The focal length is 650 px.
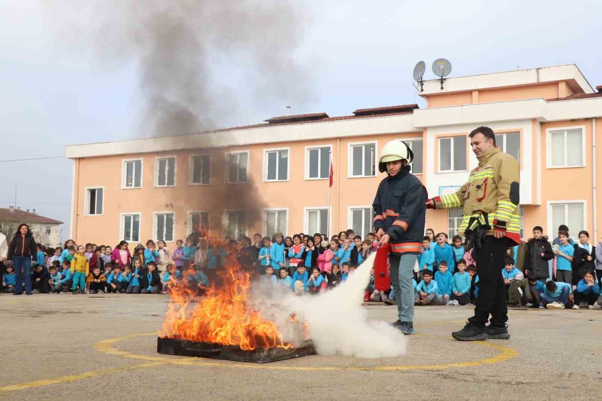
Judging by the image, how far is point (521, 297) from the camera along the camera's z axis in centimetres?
1382

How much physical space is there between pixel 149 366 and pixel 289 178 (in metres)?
26.4

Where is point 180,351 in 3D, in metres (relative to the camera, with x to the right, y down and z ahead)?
(-1.07, 1.34, 5.74)

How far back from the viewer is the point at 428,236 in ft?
54.8

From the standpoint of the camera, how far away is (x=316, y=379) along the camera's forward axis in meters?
4.68

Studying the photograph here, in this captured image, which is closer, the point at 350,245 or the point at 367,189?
the point at 350,245

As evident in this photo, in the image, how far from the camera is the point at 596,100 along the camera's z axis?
993 inches

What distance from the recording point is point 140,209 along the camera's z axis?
2898 cm

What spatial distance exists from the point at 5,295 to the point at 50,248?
192 inches

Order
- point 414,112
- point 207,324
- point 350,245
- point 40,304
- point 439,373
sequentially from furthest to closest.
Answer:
point 414,112
point 350,245
point 40,304
point 207,324
point 439,373

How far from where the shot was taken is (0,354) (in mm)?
5844

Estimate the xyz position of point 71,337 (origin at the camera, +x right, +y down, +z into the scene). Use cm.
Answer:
(-252, 150, 716)

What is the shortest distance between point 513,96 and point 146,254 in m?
21.7

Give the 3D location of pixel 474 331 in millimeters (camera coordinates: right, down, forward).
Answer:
(1868, 1414, 7016)

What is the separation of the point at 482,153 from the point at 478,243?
3.42 ft

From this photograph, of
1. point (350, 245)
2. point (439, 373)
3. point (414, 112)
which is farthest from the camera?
point (414, 112)

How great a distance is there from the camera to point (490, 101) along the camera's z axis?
3425 centimetres

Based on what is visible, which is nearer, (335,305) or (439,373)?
(439,373)

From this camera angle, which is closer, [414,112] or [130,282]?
[130,282]

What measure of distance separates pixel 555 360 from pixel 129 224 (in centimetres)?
3153

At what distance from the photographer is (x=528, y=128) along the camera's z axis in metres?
26.0

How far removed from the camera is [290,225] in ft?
101

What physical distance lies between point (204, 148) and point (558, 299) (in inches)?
373
